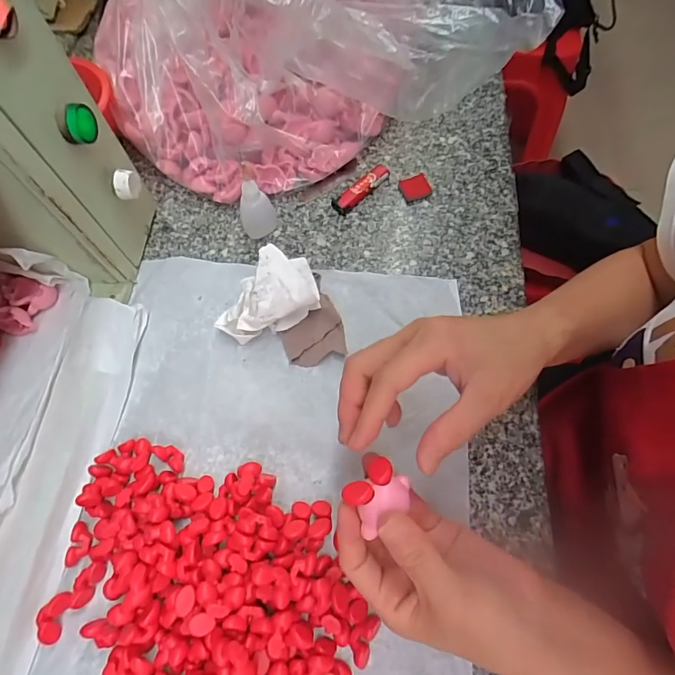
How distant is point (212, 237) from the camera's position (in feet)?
1.49

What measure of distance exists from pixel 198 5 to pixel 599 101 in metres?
1.69

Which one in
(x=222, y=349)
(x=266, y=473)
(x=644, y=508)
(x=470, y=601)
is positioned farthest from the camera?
(x=222, y=349)

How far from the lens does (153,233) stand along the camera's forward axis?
1.516 ft

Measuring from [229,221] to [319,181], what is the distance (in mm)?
108

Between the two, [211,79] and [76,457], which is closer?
[76,457]

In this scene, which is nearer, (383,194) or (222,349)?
(222,349)

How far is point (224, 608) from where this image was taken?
0.900ft

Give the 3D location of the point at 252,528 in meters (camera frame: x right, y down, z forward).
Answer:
(-0.061, 0.137, 0.304)

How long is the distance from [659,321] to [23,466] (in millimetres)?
476

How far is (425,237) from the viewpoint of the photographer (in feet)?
1.45

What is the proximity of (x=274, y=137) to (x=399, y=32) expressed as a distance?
0.561ft

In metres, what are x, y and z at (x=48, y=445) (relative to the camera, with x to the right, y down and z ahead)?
(-0.235, 0.088, 0.346)

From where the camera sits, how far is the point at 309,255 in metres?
0.44

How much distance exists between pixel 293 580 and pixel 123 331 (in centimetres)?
25.7

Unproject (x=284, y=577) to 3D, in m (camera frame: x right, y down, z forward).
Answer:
(-0.036, 0.161, 0.285)

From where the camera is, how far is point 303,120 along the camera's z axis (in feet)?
1.50

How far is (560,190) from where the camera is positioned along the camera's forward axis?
0.69 metres

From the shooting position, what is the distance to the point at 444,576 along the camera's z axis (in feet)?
0.69

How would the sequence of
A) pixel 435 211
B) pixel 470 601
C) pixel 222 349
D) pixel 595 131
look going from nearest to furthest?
pixel 470 601
pixel 222 349
pixel 435 211
pixel 595 131

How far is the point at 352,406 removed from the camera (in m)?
0.25

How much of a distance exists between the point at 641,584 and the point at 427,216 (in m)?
0.35

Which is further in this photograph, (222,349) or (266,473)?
(222,349)
